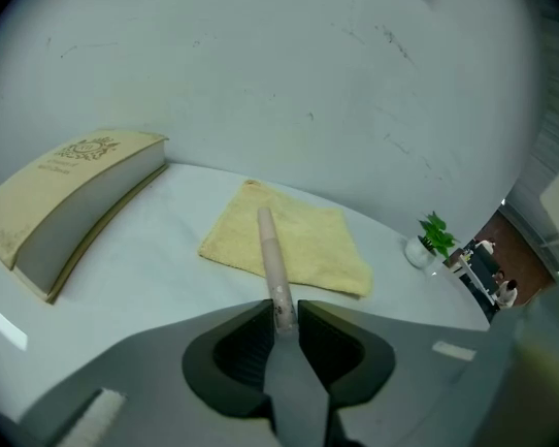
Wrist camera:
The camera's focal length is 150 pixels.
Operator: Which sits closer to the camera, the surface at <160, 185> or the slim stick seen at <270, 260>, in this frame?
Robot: The slim stick seen at <270, 260>
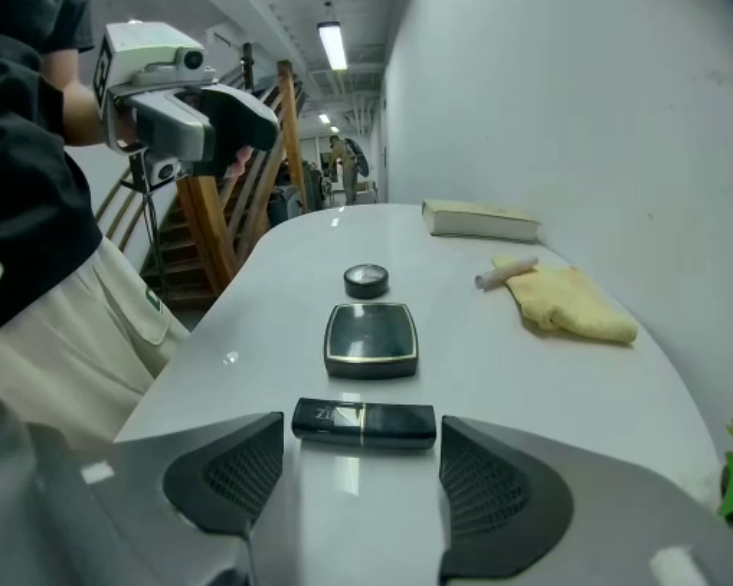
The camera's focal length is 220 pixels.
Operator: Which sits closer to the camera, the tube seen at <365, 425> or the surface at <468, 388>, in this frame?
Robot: The tube seen at <365, 425>
